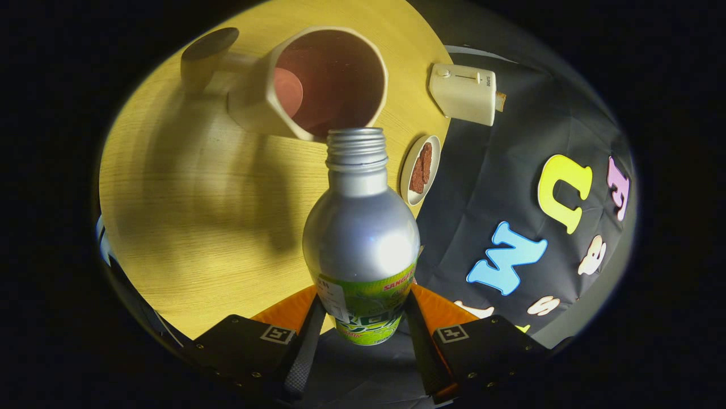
What distance is the small white plate at 420,169 from the camera at?
17.9 inches.
What's the depth of the silver metal bottle at 360,227 in this frame?
3.0 inches.
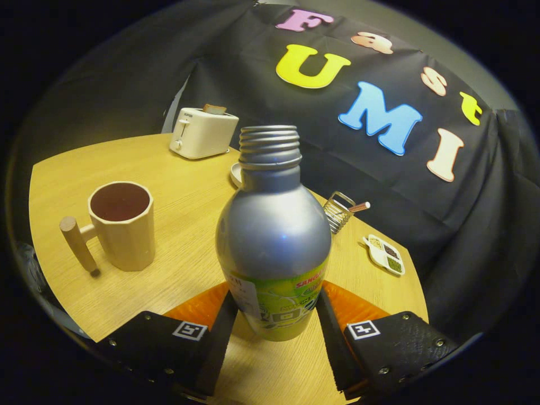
What distance is the cup at 122,225 from the camera at?
5.6 inches.
What's the depth of pixel 132,226 in this frame?
6.0 inches.
